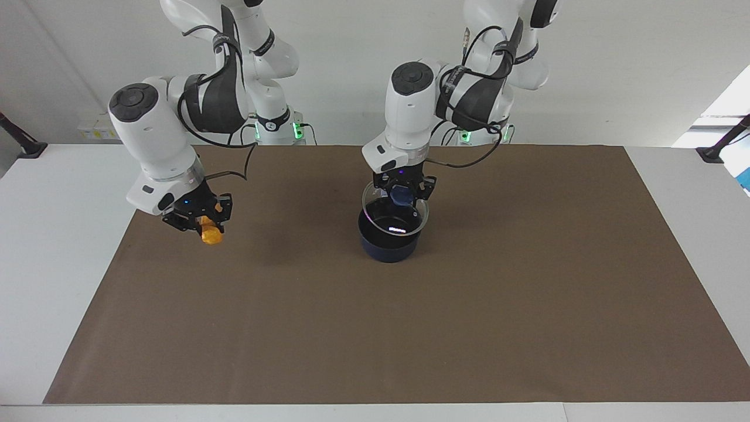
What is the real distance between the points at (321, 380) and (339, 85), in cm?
139.6
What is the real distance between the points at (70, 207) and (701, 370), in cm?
171.9
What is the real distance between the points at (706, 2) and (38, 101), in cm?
309.9
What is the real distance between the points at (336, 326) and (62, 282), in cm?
72.3
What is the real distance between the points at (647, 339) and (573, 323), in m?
0.173
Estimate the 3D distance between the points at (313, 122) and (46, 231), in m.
1.234
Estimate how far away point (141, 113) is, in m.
0.512
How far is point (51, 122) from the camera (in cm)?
191.2
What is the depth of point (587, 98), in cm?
186.1
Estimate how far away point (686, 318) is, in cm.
90.2
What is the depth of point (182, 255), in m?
0.982
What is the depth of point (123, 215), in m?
1.057
